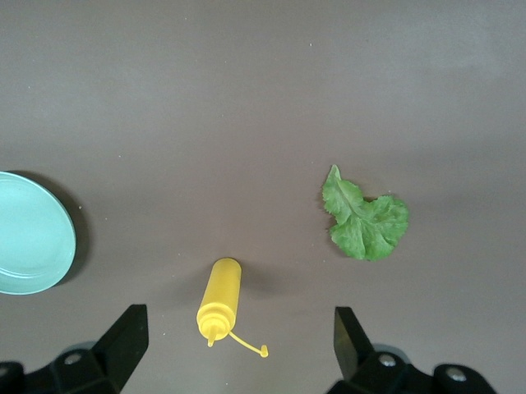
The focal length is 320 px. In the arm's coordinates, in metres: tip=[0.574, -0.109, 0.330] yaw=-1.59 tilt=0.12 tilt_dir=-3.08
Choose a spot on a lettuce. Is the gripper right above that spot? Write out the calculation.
Lettuce: at (366, 226)
Going straight down, the gripper lands at: (253, 188)
Offset right in the image: about 0.173 m
Offset up in the image: about -0.060 m
Image right, in the arm's axes = (cos(yaw), sin(yaw)) = (cos(-1.59), sin(-1.59)) = (-0.019, -1.000)
Image up, in the arm's axes = (-sin(yaw), cos(yaw)) = (1.000, -0.019)
Move = offset right * image right + offset up * image up = 0.173 * (-0.019, -1.000) + (-0.060) * (1.000, -0.019) = (-0.063, -0.172) m
New position = tip + move = (0.574, -0.109) + (-0.063, -0.172) = (0.511, -0.281) m
Distance to move = sqrt((-0.063)^2 + (-0.172)^2) = 0.183 m
Lined up (within 0.02 m)? 0.183 >= 0.02, so no
